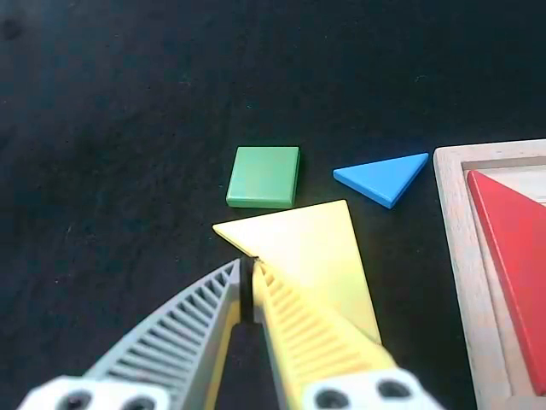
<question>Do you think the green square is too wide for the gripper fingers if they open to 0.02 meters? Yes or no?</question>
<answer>yes</answer>
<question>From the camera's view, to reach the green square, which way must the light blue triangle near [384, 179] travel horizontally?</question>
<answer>left</answer>
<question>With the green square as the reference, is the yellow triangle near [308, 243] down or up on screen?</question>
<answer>down</answer>
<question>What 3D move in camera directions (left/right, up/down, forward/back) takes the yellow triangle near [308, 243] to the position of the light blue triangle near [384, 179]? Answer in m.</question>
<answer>0.037 meters to the right / 0.029 meters up / 0.009 meters forward</answer>
